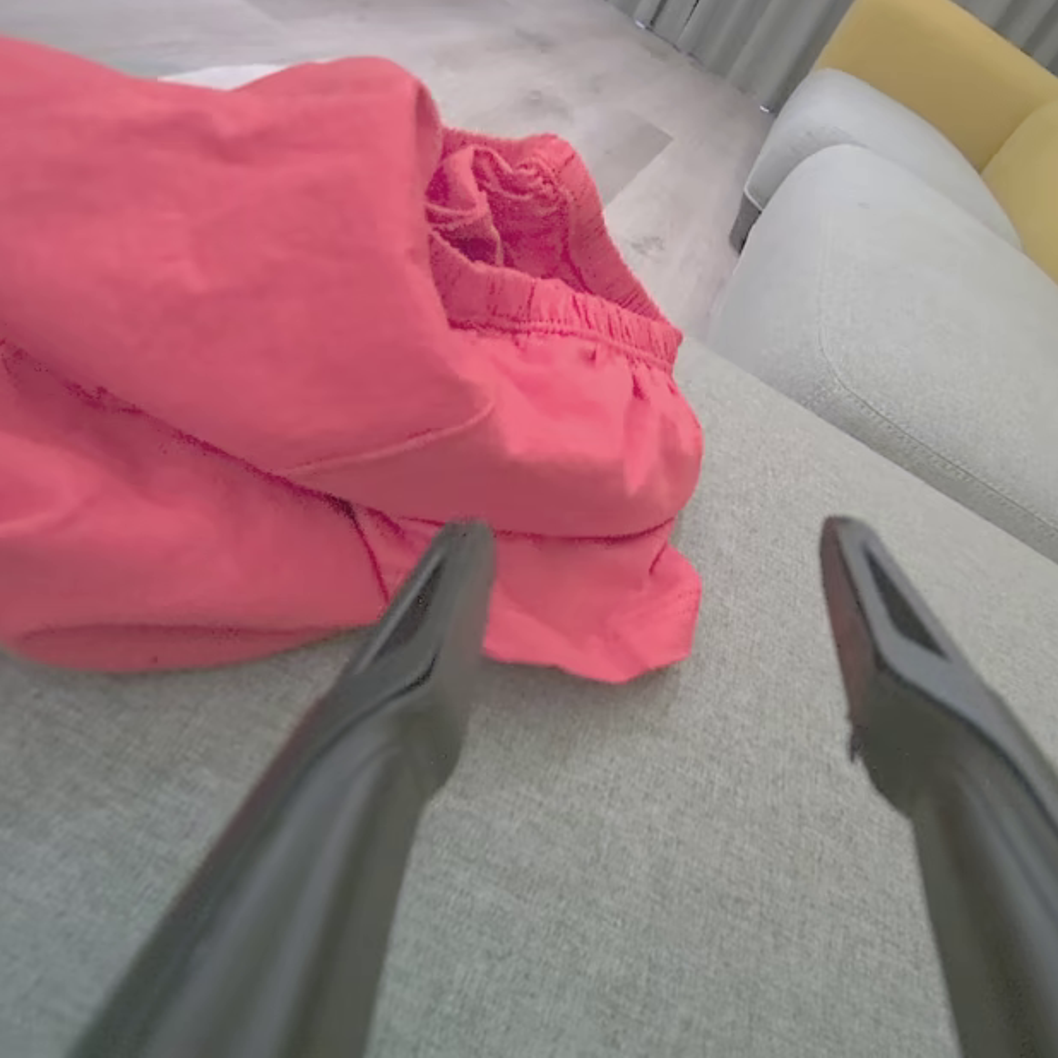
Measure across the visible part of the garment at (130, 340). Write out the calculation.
Real size ≈ 11.8 cm
Endpoints: (102, 670), (153, 81)
Apparent size = √((153 - 102)² + (670 - 81)²) = 591 px
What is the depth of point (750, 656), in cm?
26.1
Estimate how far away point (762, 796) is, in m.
0.22
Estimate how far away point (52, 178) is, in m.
0.15
